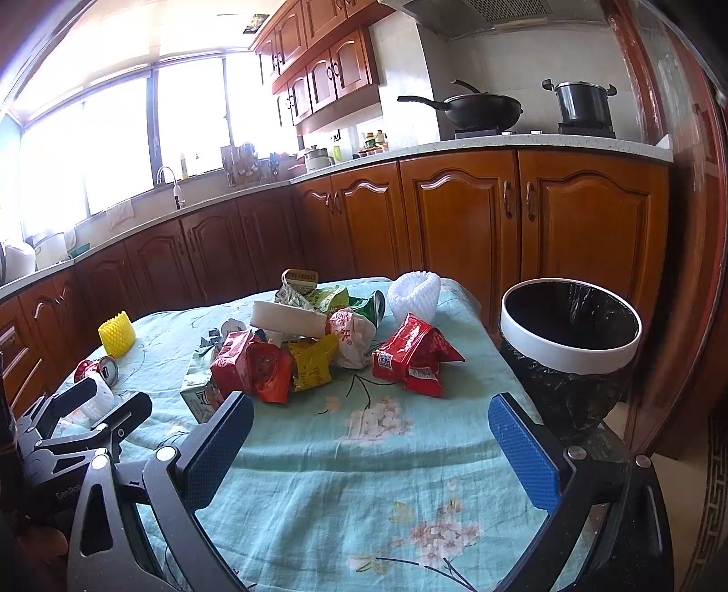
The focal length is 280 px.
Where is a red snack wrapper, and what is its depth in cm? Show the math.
Location: (410, 356)
Edge pixels: (401, 382), (436, 329)
Size in pixels = sqrt((436 - 401)^2 + (382 - 329)^2) = 64 px
Real size: about 5.8 cm
Depth = focal length * real size / size in pixels = 280 * 5.8 / 64 = 25.4 cm
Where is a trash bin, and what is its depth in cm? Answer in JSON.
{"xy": [572, 336], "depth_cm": 35.5}
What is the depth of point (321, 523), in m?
0.143
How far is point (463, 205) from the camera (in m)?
0.802
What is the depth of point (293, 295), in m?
0.359
